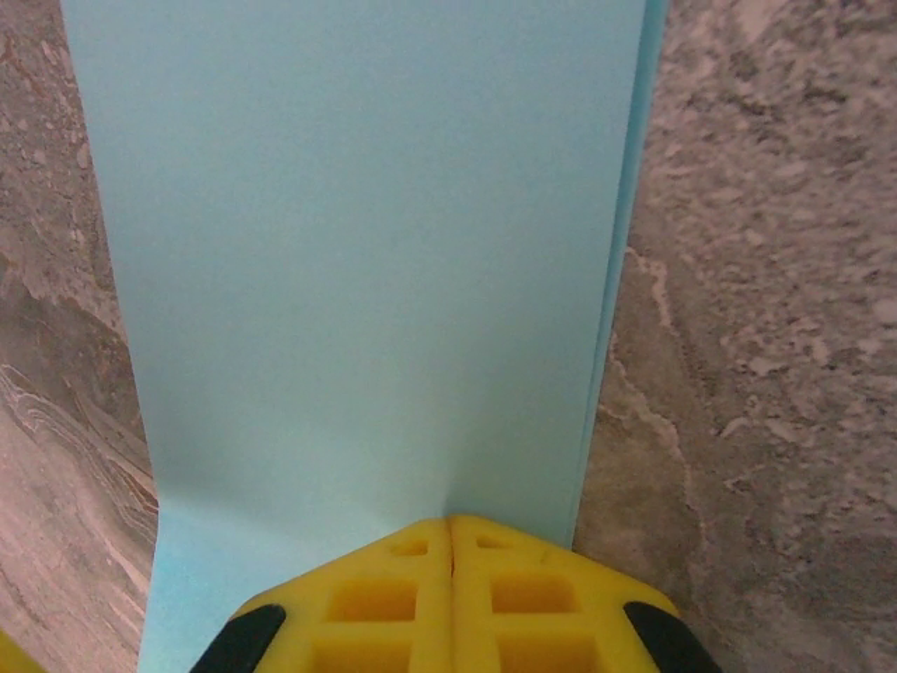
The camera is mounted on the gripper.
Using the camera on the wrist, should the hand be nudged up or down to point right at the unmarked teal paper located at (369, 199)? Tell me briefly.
Up in the wrist-cam view.

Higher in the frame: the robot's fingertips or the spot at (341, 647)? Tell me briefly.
The robot's fingertips are higher in the frame.

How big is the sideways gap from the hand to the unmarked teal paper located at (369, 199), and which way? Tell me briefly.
13 mm to the left.

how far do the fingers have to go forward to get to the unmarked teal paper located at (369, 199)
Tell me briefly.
About 13 mm, forward only.

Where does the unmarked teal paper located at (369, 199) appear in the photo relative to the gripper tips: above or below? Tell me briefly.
The unmarked teal paper located at (369, 199) appears above the gripper tips in the photo.

